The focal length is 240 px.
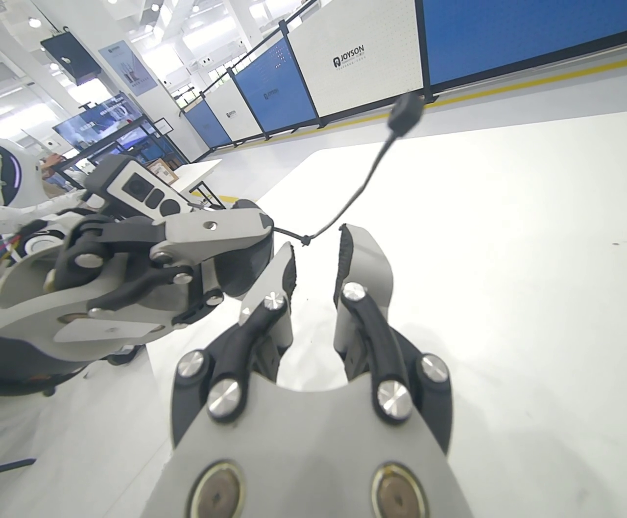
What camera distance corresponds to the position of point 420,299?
0.718 feet

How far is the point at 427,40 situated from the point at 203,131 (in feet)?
11.766

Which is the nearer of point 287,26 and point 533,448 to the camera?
point 533,448

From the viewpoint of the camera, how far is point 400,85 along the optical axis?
1.976m

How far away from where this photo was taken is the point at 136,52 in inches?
129.09

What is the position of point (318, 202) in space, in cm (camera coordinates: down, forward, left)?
(-8.4, 42.0, -0.2)

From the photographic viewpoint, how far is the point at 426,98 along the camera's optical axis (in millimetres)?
1911

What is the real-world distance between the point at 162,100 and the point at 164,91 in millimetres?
146

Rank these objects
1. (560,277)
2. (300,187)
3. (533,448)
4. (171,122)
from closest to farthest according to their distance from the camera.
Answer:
1. (533,448)
2. (560,277)
3. (300,187)
4. (171,122)

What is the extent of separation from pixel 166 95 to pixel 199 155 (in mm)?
969

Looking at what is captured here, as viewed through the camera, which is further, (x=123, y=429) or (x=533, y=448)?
(x=123, y=429)

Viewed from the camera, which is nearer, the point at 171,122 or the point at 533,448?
the point at 533,448

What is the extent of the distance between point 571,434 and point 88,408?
83.17 inches

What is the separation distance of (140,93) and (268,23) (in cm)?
287.3

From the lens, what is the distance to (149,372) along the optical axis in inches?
49.35

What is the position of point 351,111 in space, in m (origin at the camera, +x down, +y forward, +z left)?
(-1.460, 2.381, -0.368)

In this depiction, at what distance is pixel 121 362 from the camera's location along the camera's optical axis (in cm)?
135.8

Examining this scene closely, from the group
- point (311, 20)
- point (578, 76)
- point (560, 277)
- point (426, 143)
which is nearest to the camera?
point (560, 277)

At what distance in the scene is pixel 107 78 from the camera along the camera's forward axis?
10.728 ft

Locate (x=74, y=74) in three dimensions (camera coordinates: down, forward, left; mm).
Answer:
(-2524, 3172, 3597)

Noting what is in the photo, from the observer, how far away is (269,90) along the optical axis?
270.0 centimetres

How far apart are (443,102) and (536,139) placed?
75.71 inches

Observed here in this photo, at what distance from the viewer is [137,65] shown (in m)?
3.300
